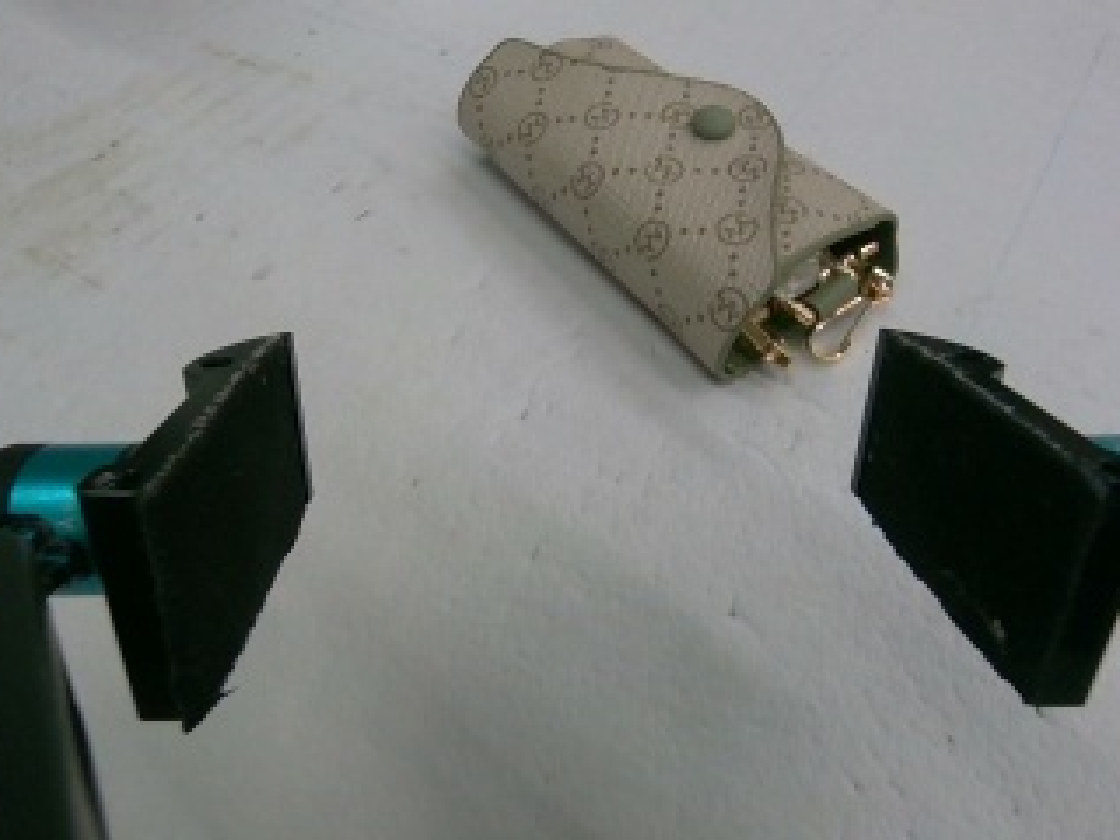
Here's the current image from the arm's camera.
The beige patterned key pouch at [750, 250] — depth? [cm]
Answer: 15.5 centimetres
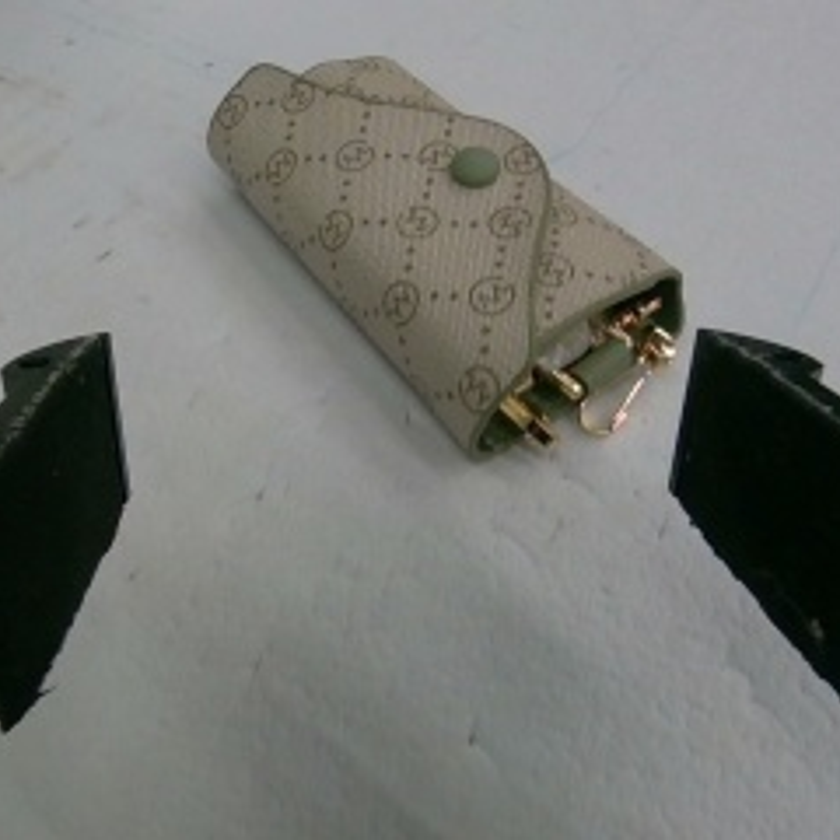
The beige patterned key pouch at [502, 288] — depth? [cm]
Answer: 14.0 centimetres
